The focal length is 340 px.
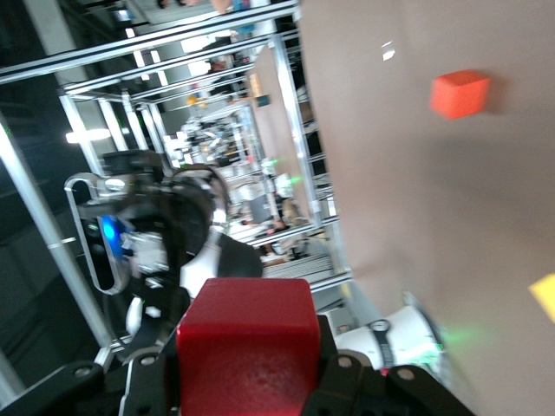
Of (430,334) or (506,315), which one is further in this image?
(430,334)

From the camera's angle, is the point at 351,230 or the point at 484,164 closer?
the point at 484,164

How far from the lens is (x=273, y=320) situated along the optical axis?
130 mm

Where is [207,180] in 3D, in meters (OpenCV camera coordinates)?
(-0.072, -0.029, 0.338)

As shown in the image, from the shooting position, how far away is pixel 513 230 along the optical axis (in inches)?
19.66

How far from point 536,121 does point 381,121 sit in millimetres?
448

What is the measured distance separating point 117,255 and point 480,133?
0.524 m

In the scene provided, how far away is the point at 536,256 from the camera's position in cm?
47.1

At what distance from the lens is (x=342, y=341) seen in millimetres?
905

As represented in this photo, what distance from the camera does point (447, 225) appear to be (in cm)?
67.8

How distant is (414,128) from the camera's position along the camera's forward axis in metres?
0.693

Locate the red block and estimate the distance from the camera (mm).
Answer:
(247,350), 124 mm

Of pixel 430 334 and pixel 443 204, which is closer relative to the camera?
pixel 443 204

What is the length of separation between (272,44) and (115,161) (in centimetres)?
184.7

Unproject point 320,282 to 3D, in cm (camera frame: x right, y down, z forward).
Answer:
(20.6, 36.9, 170.3)

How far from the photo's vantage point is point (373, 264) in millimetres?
1248

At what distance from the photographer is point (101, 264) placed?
0.304 metres

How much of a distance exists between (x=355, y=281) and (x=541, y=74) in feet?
4.319
